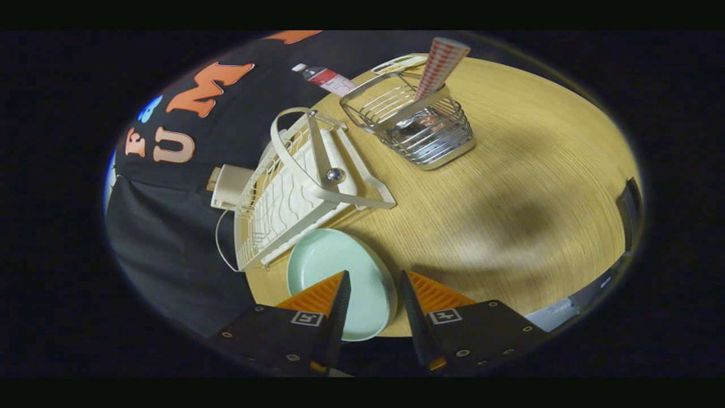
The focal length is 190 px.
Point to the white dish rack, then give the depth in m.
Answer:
(294,187), 0.359 m

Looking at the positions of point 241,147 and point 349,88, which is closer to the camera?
point 349,88

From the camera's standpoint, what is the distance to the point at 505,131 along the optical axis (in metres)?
0.131

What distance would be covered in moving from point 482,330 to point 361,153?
0.893 ft

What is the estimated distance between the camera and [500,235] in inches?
5.16

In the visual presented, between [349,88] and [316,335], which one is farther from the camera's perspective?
[349,88]

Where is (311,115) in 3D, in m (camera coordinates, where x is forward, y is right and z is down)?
(0.267, -0.094, -0.187)

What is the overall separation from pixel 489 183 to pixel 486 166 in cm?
2.0

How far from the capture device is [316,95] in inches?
20.30

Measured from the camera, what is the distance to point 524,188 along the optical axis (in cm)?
11.9

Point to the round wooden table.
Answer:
[510, 198]

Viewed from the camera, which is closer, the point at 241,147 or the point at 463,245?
the point at 463,245

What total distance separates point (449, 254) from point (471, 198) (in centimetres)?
6.5

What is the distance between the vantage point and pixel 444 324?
6.2 cm

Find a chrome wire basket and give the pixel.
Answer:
[430, 135]

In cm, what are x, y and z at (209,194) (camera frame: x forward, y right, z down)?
(79.2, -91.9, -11.2)

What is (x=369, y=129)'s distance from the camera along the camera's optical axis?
0.136 m

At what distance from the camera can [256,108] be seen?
48.7 cm

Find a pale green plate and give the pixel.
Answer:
(334, 266)

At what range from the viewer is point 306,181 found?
143 mm

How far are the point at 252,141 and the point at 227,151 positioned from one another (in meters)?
0.137

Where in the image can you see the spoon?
(440, 65)

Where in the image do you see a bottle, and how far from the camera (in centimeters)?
(327, 80), 30.6 centimeters
